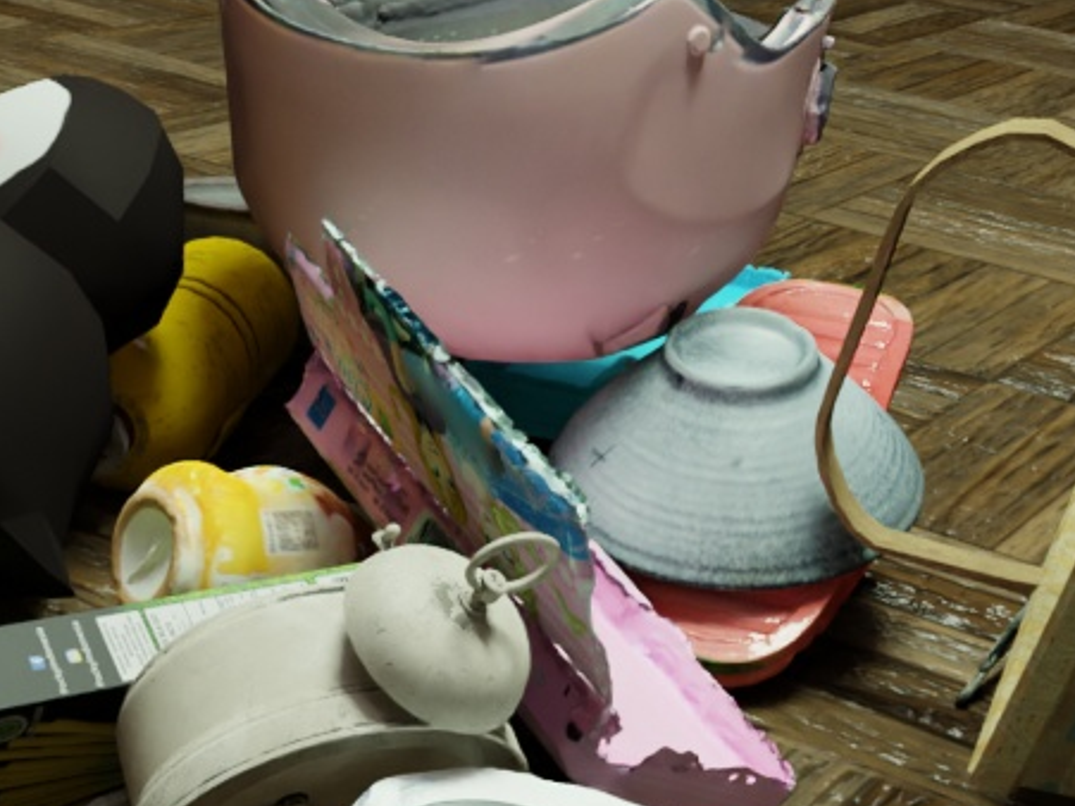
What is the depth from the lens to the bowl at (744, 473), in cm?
77.5
